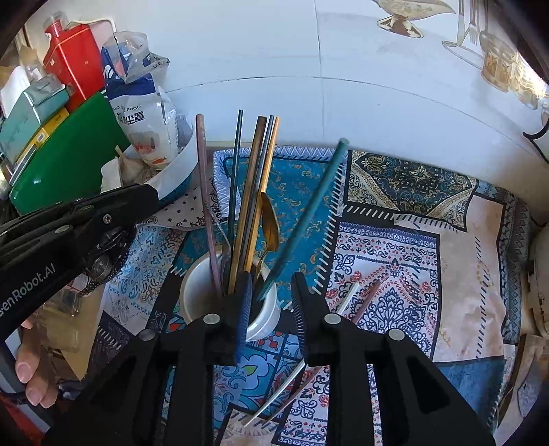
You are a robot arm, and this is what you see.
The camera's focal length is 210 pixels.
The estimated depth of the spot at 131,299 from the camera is 286 mm.
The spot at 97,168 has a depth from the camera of 315 mm.
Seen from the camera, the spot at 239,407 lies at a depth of 187 mm.
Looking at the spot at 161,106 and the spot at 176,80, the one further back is the spot at 176,80.
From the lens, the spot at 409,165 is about 259 mm away.
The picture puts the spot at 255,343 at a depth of 230 mm.
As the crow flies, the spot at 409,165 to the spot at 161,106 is 366 mm.
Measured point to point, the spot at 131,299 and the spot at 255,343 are 222 mm apart.
